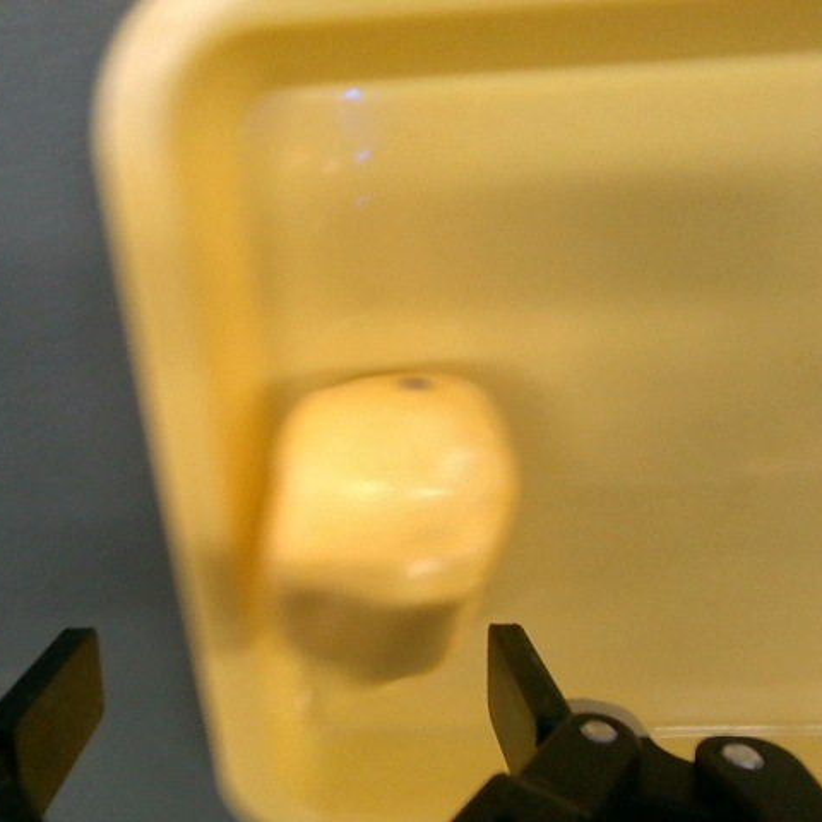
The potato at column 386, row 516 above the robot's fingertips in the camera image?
Yes.
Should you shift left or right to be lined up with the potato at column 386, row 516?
Right.
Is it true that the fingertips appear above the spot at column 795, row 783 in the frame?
Yes.
